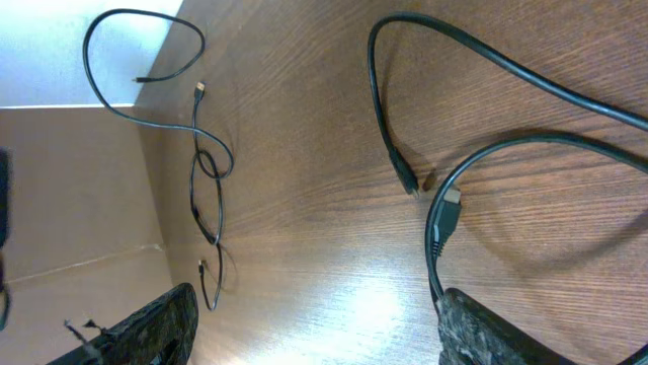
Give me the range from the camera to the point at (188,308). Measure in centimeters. 8.9 centimeters
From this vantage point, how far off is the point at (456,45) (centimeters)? 23.5 centimeters
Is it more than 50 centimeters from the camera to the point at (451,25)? No
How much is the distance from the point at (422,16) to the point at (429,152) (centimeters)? 10.4 centimeters
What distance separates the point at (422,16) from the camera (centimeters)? 24.9 centimeters
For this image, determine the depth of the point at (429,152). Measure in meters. 0.264 meters
